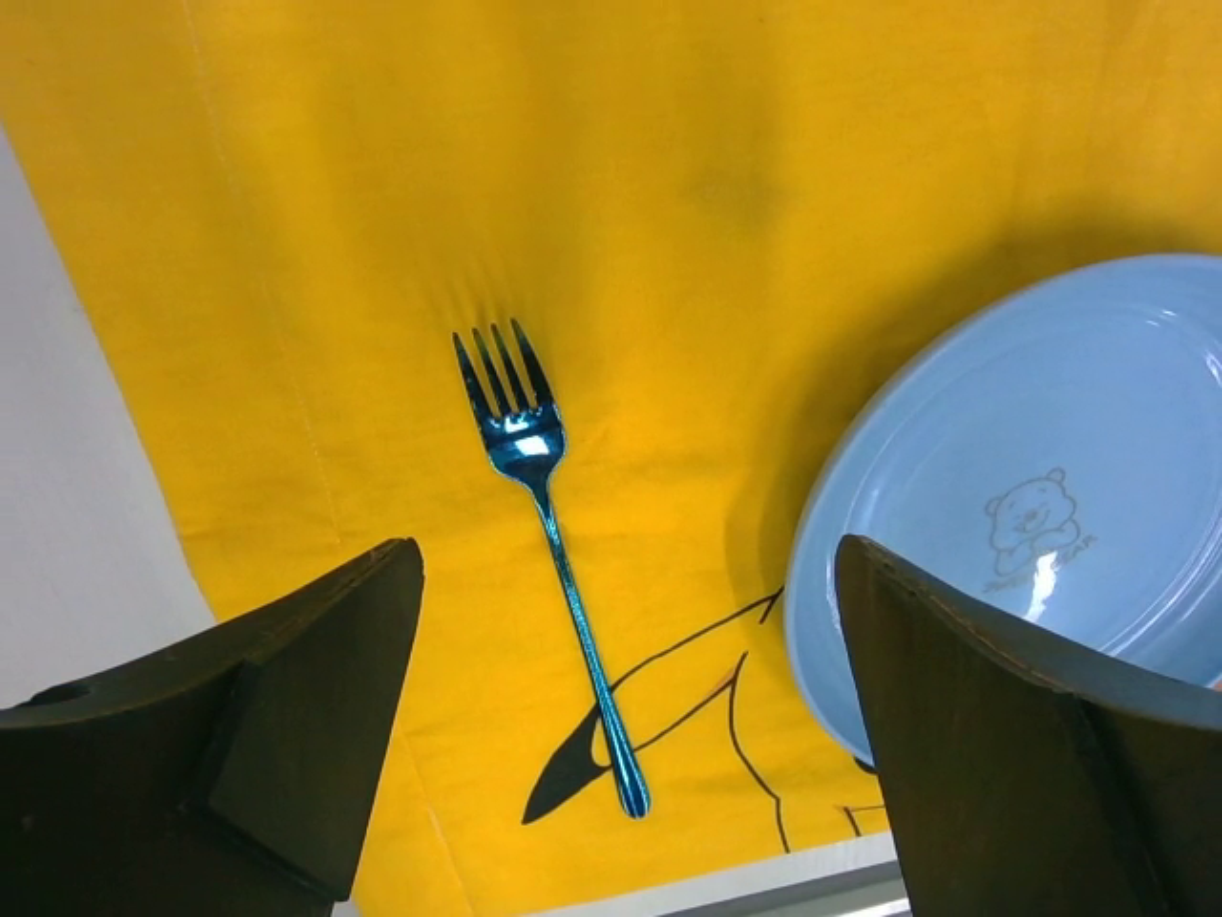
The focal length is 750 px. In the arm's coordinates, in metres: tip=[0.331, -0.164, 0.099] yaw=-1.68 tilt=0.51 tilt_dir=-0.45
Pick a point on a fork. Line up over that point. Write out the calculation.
Fork: at (524, 438)
Spot straight below the gripper: (579, 422)
Error right in the image ~ -0.017 m
Error up in the image ~ -0.004 m
Image right, in the arm's axes = (cos(yaw), sin(yaw)) = (cos(-1.68), sin(-1.68)) = (-0.109, -0.994)
Image up, in the arm's axes = (-sin(yaw), cos(yaw)) = (0.994, -0.109)
Move = error right * image right + error up * image up = -0.017 * (-0.109, -0.994) + (-0.004) * (0.994, -0.109) = (-0.002, 0.017) m
New position = tip + move = (0.331, -0.164) + (-0.002, 0.017) = (0.329, -0.147) m
Length of the move = sqrt((-0.002)**2 + 0.017**2) = 0.017 m
Lined up before moving (within 0.02 m)? 0.017 < 0.02, so yes
